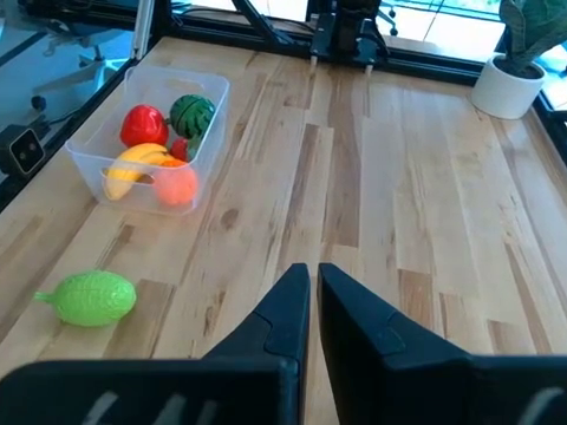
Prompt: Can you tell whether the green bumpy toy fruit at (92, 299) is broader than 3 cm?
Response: yes

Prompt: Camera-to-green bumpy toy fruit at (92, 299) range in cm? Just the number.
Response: 32.4

